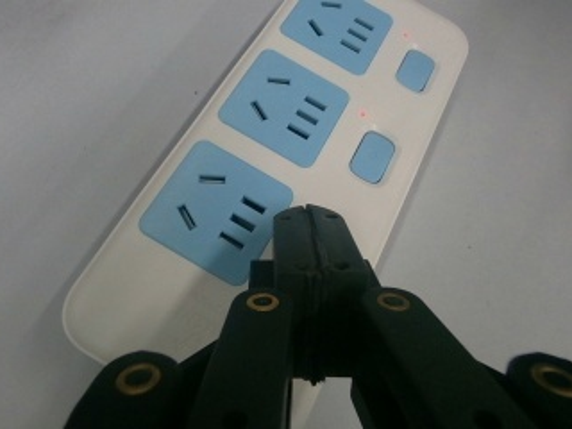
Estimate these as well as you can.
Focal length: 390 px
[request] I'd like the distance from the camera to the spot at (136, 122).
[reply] about 15.0 centimetres
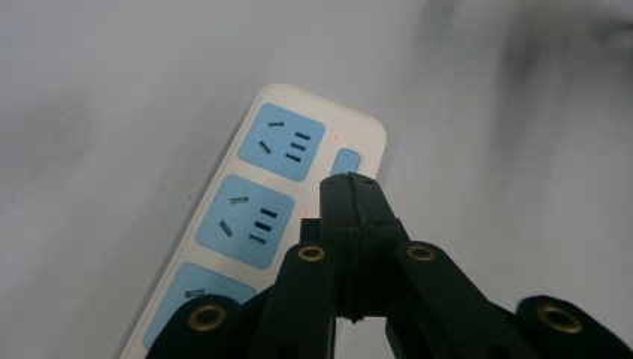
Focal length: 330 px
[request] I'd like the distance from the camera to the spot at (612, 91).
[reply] about 23.5 centimetres
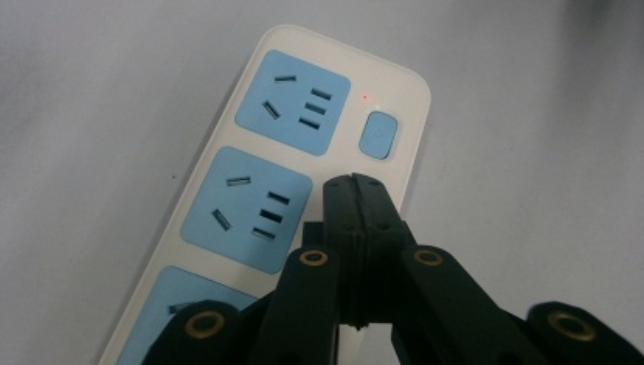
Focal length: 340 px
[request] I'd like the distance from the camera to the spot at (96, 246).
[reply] about 13.1 centimetres
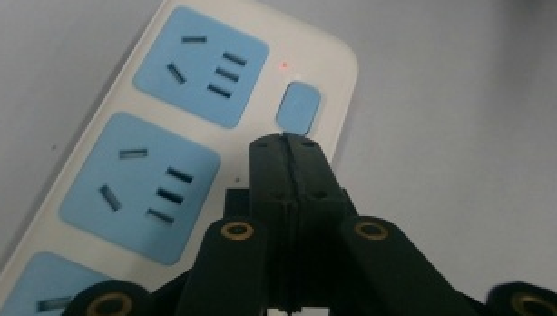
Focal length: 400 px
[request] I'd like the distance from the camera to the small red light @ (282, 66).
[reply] about 13.0 centimetres
